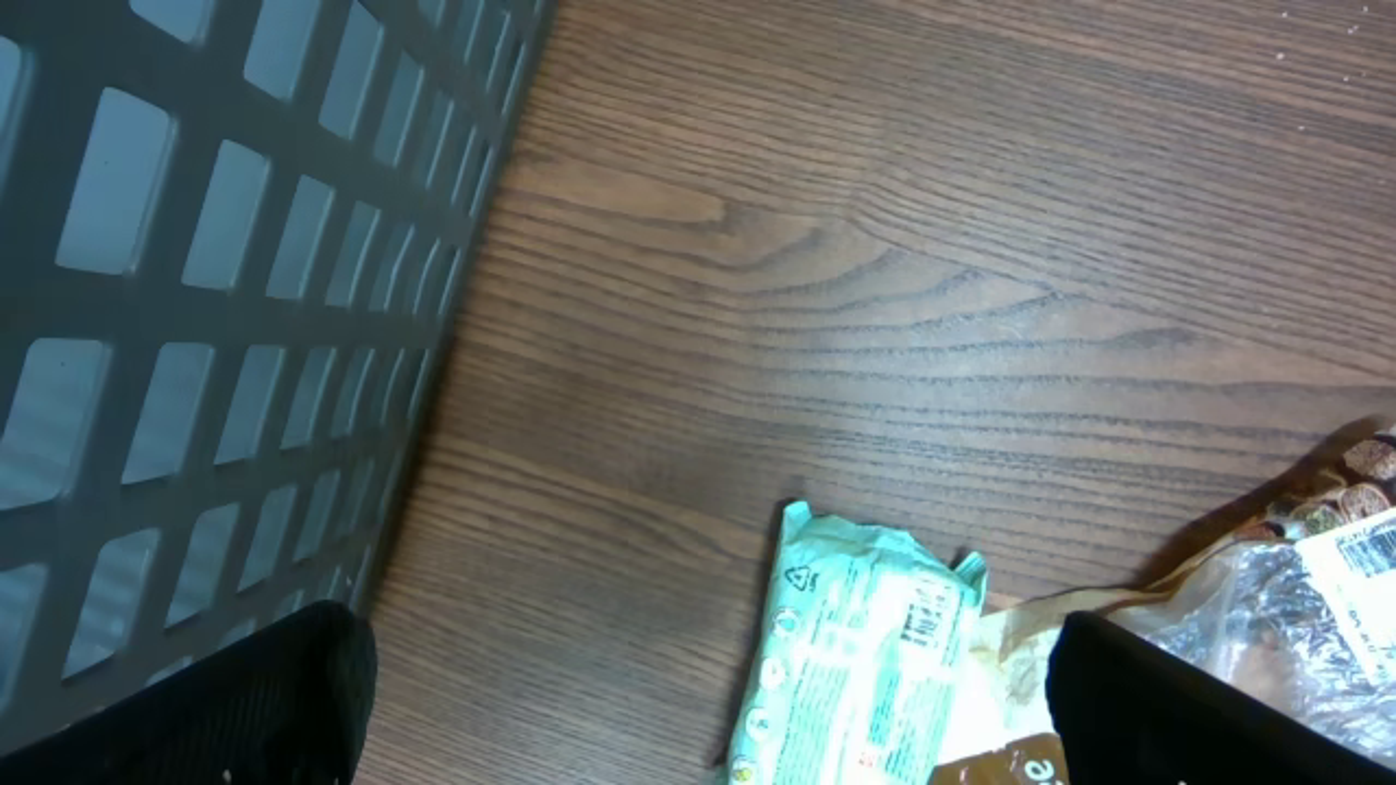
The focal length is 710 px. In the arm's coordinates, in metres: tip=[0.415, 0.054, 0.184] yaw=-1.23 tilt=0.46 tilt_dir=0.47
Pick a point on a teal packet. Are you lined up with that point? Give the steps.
Teal packet: pixel (869, 620)
Going straight down, the gripper lands at: (728, 479)
Gap right in the image ≈ 0.052 m
Gap up in the image ≈ -0.047 m
Image right, in the arm's axes = (cos(yaw), sin(yaw)) = (cos(-1.23), sin(-1.23)) = (0.334, -0.942)
Image up, in the arm's axes = (-sin(yaw), cos(yaw)) = (0.942, 0.334)
Move = gap right · image right + gap up · image up = 0.052 · (0.334, -0.942) + (-0.047) · (0.942, 0.334) = (-0.027, -0.065) m
Target = tip + move = (0.415, 0.054) + (-0.027, -0.065) = (0.388, -0.011) m
Distance to move = √((-0.027)² + (-0.065)²) = 0.070 m
Lined up (within 0.02 m)? 0.070 ≥ 0.02, so no
